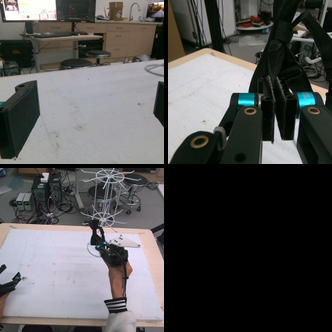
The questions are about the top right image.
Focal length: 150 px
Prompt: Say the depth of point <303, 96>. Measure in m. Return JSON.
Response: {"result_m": 0.085}

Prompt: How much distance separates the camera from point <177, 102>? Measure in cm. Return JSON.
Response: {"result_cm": 40.9}

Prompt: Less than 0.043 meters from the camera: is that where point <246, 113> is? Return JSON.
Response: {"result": false}

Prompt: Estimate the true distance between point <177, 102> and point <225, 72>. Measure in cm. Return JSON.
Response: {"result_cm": 18.3}

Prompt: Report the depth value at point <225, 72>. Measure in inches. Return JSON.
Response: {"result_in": 20.8}

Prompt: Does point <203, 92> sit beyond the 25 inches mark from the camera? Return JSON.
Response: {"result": false}

